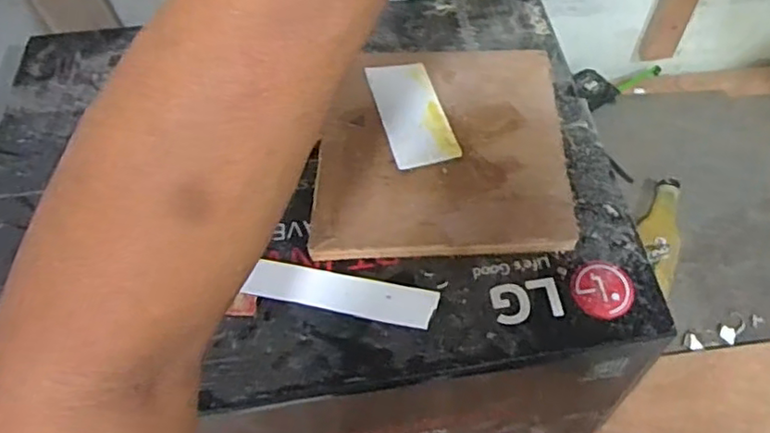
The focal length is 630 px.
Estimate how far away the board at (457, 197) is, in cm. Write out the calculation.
Opposite edges: (312, 204), (574, 204)
Actual size ≈ 23.3 cm
Size in pixels = 574 − 312 = 262 px
Depth = focal length × actual size / size in pixels = 630 × 23.3 / 262 = 56.0 cm
